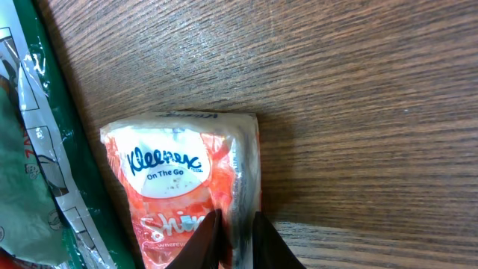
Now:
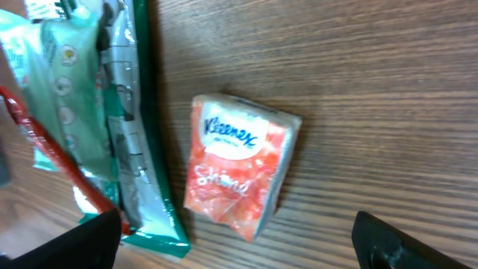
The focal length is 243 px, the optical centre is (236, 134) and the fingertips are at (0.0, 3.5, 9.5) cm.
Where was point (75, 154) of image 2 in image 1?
[3, 246]
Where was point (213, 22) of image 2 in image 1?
[131, 62]
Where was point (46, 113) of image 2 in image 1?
out of view
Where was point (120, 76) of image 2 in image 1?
[37, 145]
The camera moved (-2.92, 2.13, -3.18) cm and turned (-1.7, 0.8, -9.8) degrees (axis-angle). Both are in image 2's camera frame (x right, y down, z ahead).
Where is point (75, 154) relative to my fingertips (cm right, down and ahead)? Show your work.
In image 1: (3, 246)
Lens distortion: small
With the camera's turn undone = (3, 246) rotated by (1.7, -0.8, 9.8) degrees = (-16, 197)
Shift in x = -16 - 75 = -91 px
Pixels from centre = -16 - 236 = -252 px
Depth = (focal length * move right - pixels from centre * move ahead) / shift = (243 * (-2.92) - (-252) * (-3.18)) / (-91) = (-709.56 - 801.36) / (-91) = -1510.92 / (-91) = 16.6 cm
Right of the camera = (x - centre x) * depth / focal length = (75 - 236) * 16.6 / 243 = -11.0 cm
Down from the camera = (y - centre y) * depth / focal length = (154 - 134) * 16.6 / 243 = 1.4 cm
Offset = (right, down, depth) - fingertips = (-11.0, 1.4, 16.6) - (0.0, 3.5, 9.5) = (-11.0, -2.1, 7.1) cm
If I closed now, would that point be between the fingertips? no
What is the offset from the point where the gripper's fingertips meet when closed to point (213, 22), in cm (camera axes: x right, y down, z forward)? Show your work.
In image 1: (131, 62)
Lens distortion: small
With the camera's turn undone = (131, 62) rotated by (1.7, -0.8, 9.8) degrees = (141, 36)
Shift in x = 141 - 213 = -72 px
Pixels from centre = 141 - 236 = -95 px
Depth = (focal length * move right - pixels from centre * move ahead) / shift = (243 * (-2.92) - (-95) * (-3.18)) / (-72) = (-709.56 - 302.1) / (-72) = -1011.66 / (-72) = 14.1 cm
Right of the camera = (x - centre x) * depth / focal length = (213 - 236) * 14.1 / 243 = -1.3 cm
Down from the camera = (y - centre y) * depth / focal length = (22 - 134) * 14.1 / 243 = -6.5 cm
Offset = (right, down, depth) - fingertips = (-1.3, -6.5, 14.1) - (0.0, 3.5, 9.5) = (-1.3, -10.0, 4.6) cm
If I closed now, would that point be between the fingertips? no
